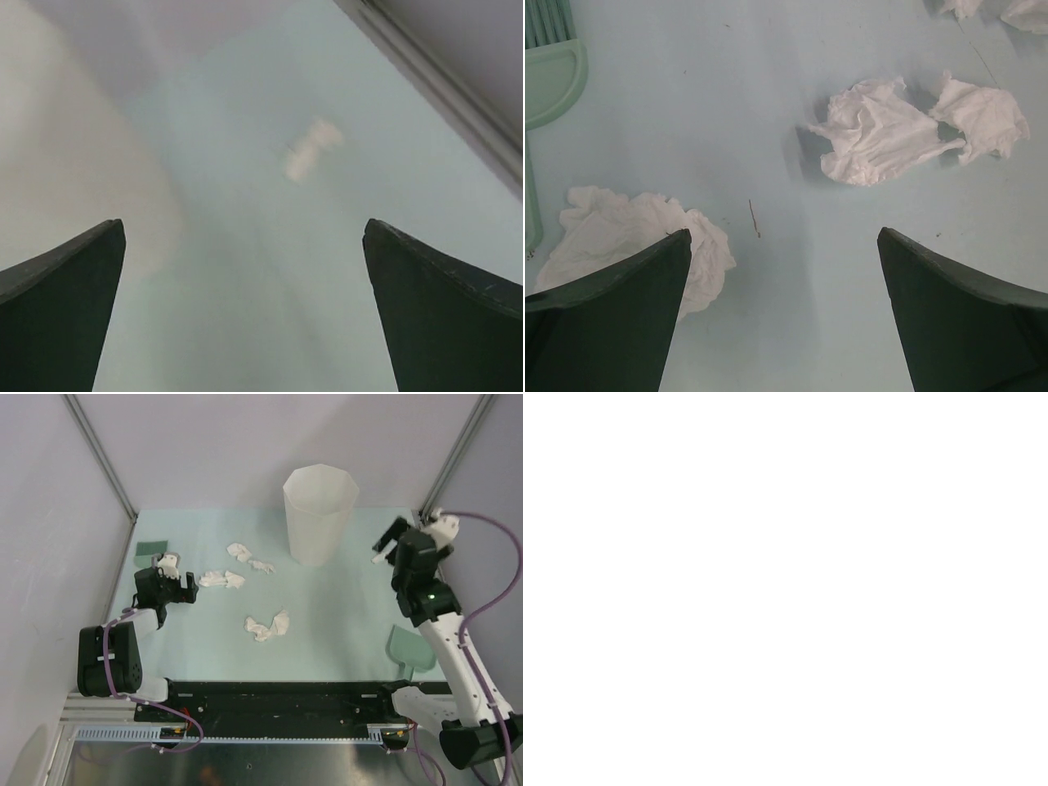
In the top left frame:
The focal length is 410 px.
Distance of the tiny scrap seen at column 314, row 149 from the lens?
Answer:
505 mm
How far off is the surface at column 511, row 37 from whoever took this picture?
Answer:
414 mm
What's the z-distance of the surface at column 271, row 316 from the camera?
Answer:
447 mm
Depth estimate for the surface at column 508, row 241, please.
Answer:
416 mm
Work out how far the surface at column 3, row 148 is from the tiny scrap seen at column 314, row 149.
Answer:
358 mm
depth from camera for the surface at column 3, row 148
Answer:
450 mm
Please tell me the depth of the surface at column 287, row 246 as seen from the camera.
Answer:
471 mm
